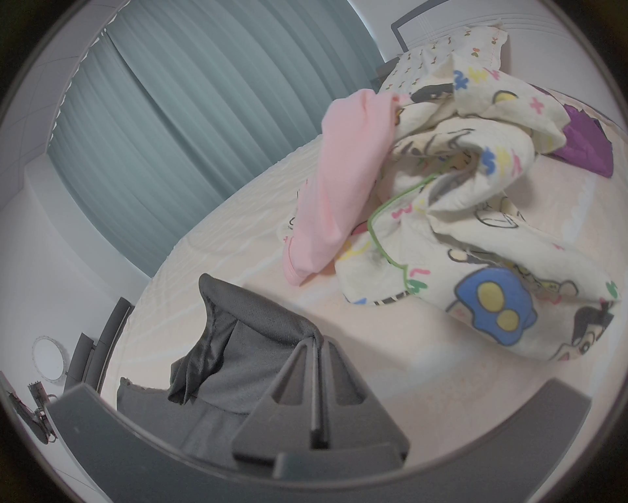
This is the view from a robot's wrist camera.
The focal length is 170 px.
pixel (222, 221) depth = 533 mm
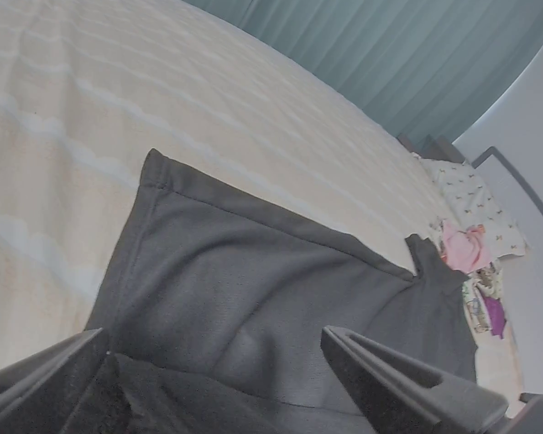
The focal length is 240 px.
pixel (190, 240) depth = 134 mm
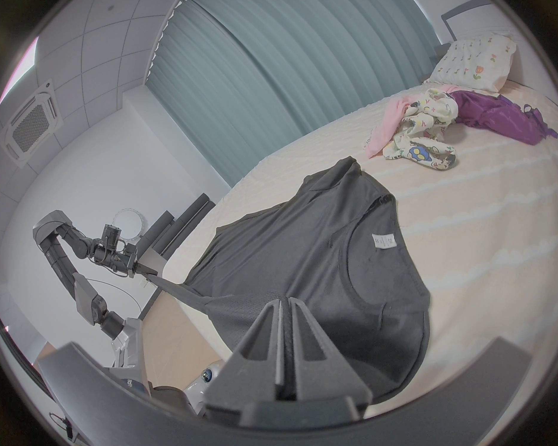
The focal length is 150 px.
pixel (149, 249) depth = 1944 mm
